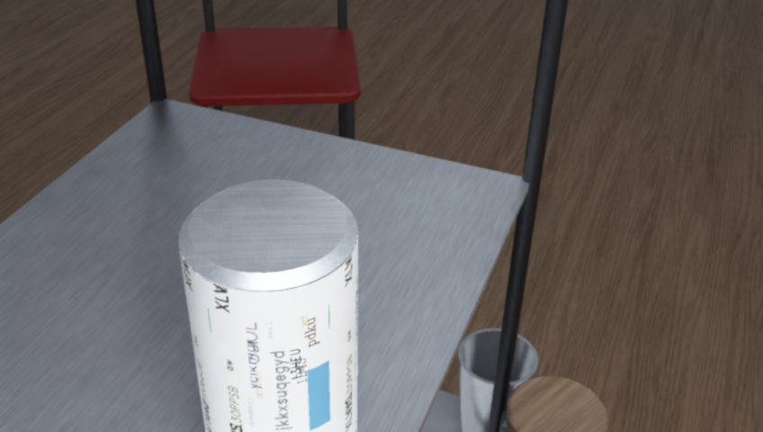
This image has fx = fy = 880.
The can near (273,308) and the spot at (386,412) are 13 cm apart.
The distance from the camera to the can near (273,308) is 31 cm.
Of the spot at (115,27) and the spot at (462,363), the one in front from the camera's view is the spot at (462,363).
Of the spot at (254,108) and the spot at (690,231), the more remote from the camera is the spot at (254,108).
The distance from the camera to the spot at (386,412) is 41 cm.
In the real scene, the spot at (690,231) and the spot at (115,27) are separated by 241 cm, point to point.
